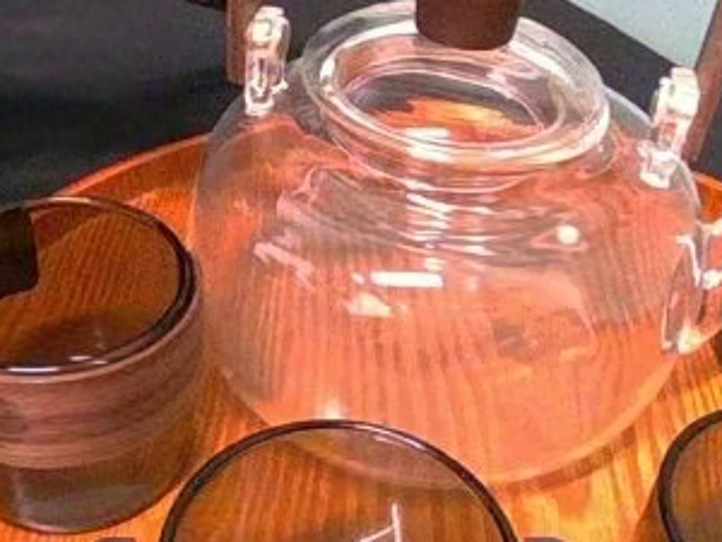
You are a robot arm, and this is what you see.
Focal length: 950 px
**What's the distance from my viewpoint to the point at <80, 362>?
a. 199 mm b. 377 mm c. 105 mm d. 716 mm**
a. 199 mm

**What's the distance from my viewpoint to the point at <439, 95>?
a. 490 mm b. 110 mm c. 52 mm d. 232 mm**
d. 232 mm

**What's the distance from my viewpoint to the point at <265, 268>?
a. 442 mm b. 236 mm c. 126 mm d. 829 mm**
b. 236 mm

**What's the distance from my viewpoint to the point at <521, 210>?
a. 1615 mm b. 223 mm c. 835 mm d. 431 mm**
b. 223 mm

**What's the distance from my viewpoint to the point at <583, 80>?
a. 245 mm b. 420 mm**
a. 245 mm

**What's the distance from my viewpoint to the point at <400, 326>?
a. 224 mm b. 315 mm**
a. 224 mm

